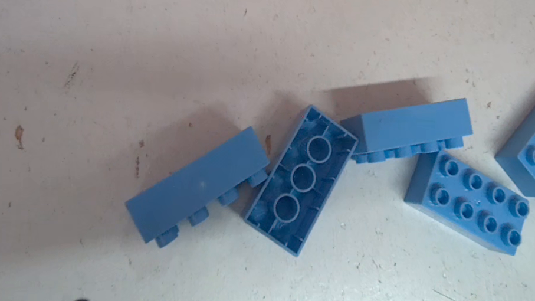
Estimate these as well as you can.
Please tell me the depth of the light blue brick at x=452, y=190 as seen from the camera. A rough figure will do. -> 22 centimeters
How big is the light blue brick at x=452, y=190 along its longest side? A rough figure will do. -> 7 centimeters
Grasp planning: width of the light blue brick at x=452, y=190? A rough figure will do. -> 3 centimeters
